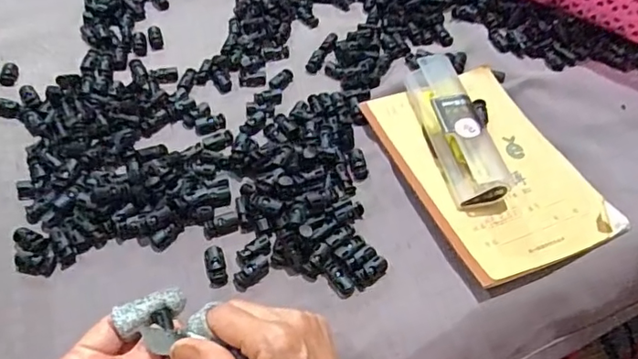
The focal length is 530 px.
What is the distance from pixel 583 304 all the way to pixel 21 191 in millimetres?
463

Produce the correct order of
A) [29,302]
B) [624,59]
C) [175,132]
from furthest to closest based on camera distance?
[624,59] > [175,132] > [29,302]

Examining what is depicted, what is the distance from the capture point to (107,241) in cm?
40.6

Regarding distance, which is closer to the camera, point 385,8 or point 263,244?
point 263,244

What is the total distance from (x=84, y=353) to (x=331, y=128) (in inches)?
10.52

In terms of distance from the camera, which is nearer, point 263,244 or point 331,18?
point 263,244

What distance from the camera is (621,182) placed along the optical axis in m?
0.458

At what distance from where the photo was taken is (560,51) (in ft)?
1.818

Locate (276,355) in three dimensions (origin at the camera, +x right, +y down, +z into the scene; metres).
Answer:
(-0.024, 0.100, 0.302)

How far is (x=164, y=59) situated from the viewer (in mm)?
538

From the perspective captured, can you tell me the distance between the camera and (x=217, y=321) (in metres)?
0.320

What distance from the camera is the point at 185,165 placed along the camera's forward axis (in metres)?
0.446

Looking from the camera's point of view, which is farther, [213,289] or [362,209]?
[362,209]

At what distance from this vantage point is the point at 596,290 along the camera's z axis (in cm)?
43.3

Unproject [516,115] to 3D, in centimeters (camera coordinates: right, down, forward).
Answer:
(18.7, -6.0, 50.3)

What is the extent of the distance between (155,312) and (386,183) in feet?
0.728

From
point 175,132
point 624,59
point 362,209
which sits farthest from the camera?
point 624,59

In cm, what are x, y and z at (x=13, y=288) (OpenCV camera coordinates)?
(-21.6, 7.7, 37.6)

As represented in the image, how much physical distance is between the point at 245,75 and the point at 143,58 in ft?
0.343

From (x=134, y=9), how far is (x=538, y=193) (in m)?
0.451

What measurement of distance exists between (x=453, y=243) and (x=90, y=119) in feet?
1.071

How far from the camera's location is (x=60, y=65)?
0.516m

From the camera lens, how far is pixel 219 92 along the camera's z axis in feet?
1.697
